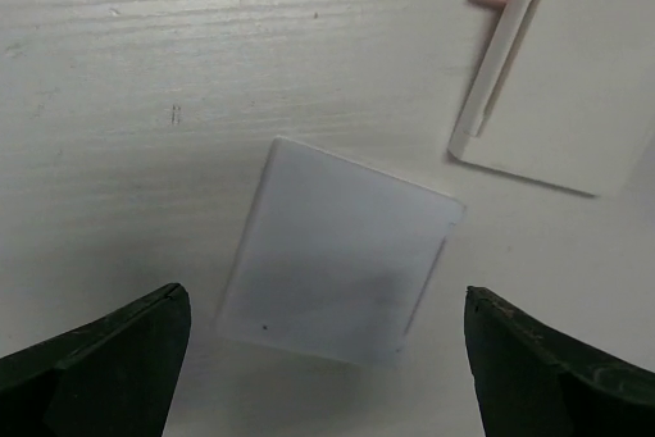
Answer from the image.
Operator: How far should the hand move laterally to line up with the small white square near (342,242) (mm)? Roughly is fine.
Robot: right 5
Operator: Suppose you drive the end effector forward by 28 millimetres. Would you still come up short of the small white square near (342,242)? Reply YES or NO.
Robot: YES.
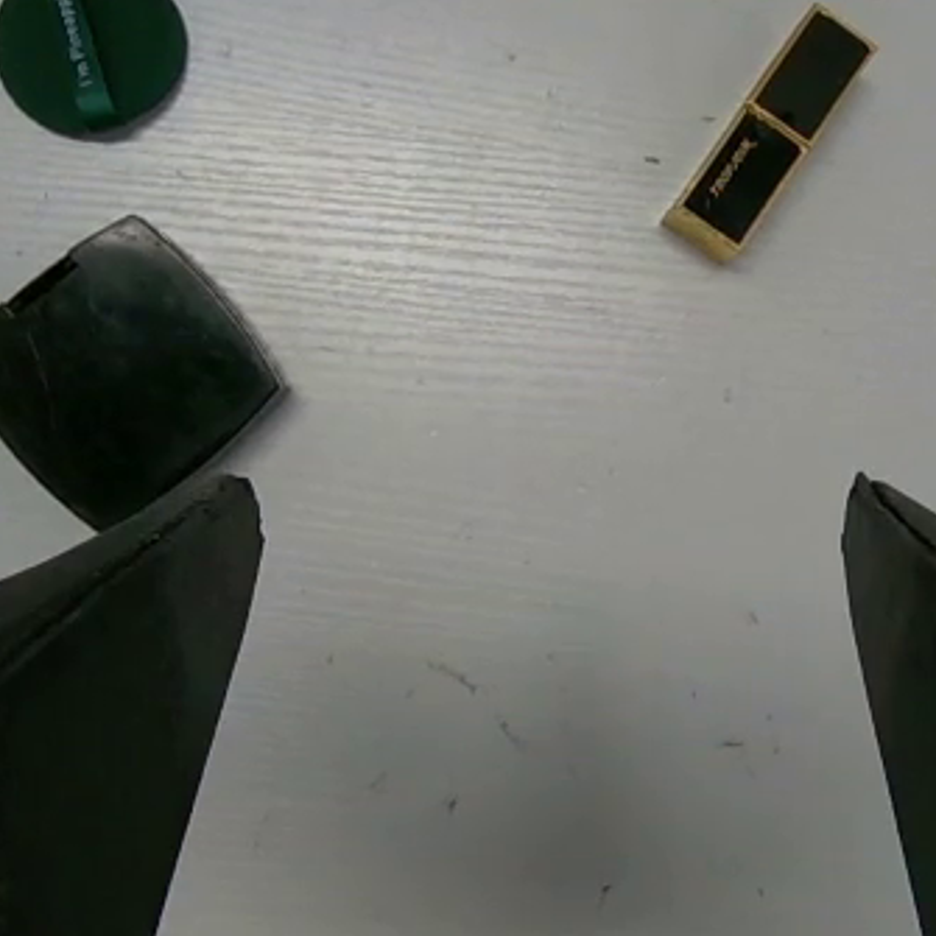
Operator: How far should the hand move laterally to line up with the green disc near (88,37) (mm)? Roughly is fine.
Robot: left 137
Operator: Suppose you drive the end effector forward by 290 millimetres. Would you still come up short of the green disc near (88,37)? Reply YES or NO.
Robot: NO.
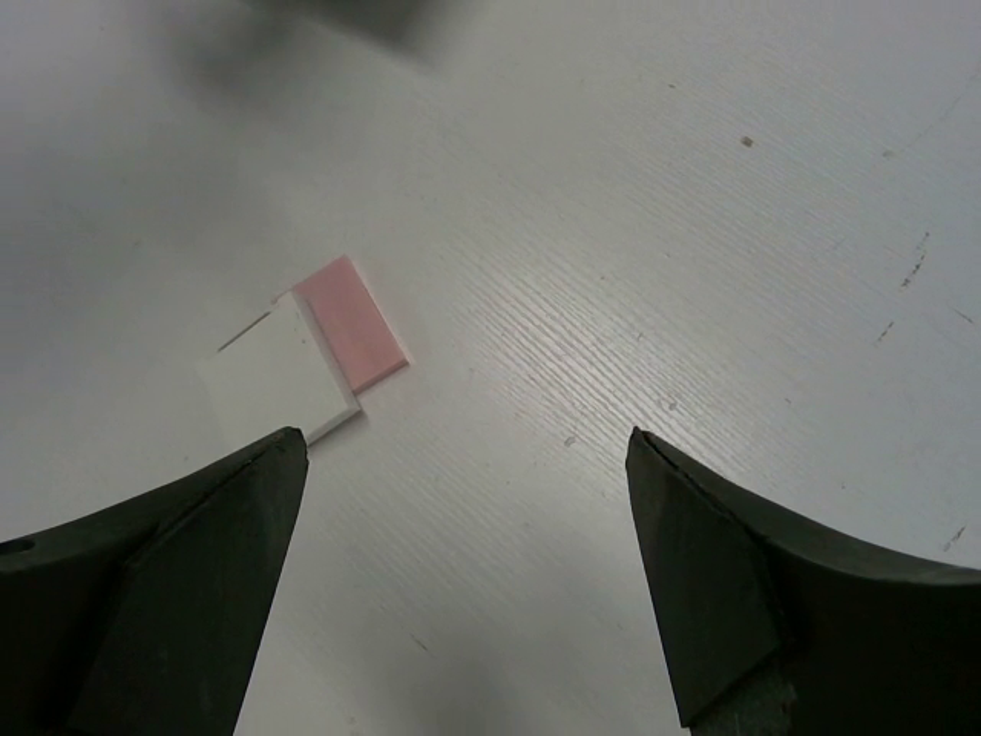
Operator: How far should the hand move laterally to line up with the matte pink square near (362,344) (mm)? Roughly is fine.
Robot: left 66
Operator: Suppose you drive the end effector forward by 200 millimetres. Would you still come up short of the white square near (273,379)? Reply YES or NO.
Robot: NO.
